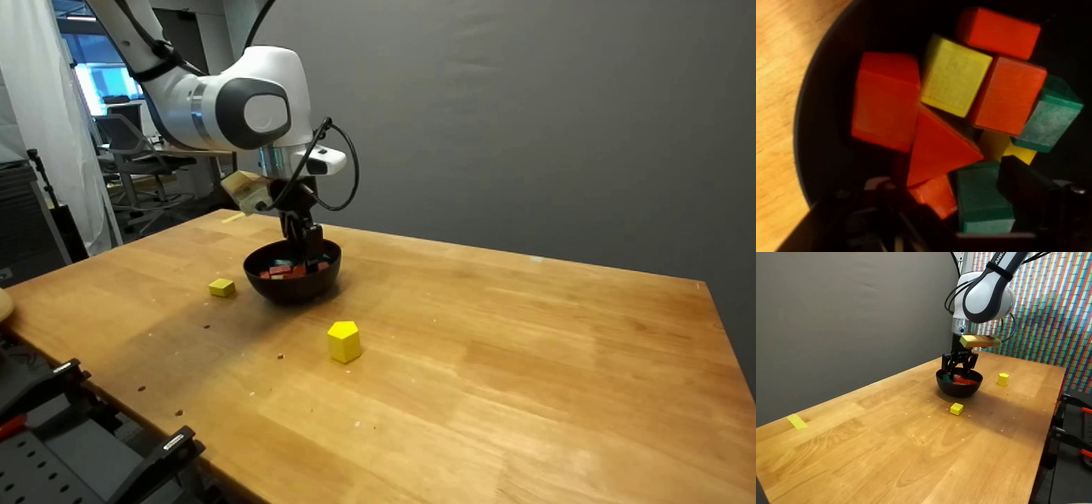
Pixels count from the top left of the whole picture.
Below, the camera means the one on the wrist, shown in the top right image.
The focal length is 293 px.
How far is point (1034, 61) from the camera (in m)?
0.18
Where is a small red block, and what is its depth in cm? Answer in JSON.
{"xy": [935, 194], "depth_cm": 16.5}
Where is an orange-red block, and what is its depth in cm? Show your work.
Location: (1010, 95)
Edges: (992, 130), (1022, 61)
Size in the image = √((1022 − 992)² + (130 − 61)²) = 75 px
True size ≈ 3.5 cm
Distance = focal length × true size / size in the image = 293 × 3.5 / 75 = 13.7 cm
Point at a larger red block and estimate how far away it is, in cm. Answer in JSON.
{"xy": [887, 105], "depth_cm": 14.1}
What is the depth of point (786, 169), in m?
0.20
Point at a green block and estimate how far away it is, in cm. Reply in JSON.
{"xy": [985, 199], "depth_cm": 16.5}
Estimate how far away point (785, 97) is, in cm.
18.6
